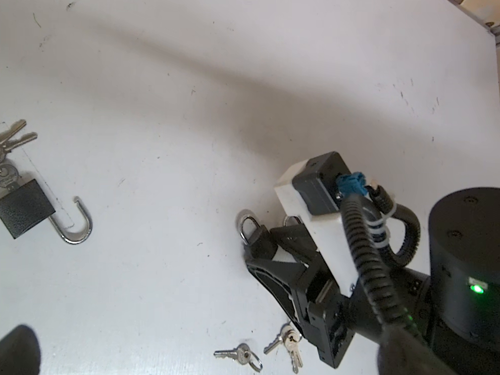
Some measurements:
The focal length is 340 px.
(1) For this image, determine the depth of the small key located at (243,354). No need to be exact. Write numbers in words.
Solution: thirty-two centimetres
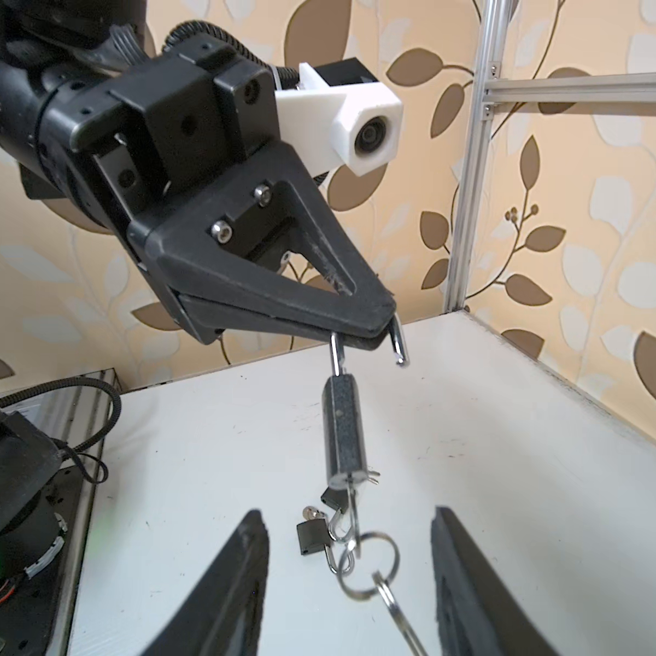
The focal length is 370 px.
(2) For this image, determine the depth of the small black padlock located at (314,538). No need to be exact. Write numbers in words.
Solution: thirty-nine centimetres
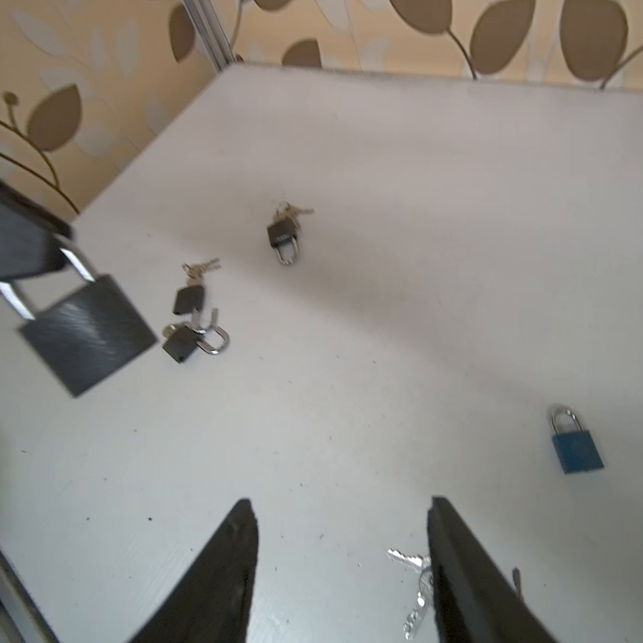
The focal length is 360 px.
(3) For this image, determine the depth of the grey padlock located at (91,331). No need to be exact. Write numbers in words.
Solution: twelve centimetres
